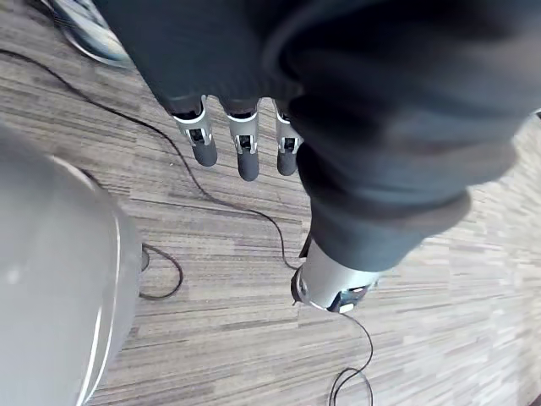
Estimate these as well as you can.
What's the distance to point 7,379 from the camera position? I need it in cm.

10.8 cm.

Tell me how much more distant point 438,291 is than point 376,211. I need it in cm.

118.1 cm.

Could you figure out which of point 226,80 and point 107,139 is farther away?

Point 107,139.

Depth ordering question: point 184,259 in front of point 161,18 relative to the camera? (Y/N)

N.

Can you measure point 7,379 to point 161,18? I need it in cm.

15.5 cm.

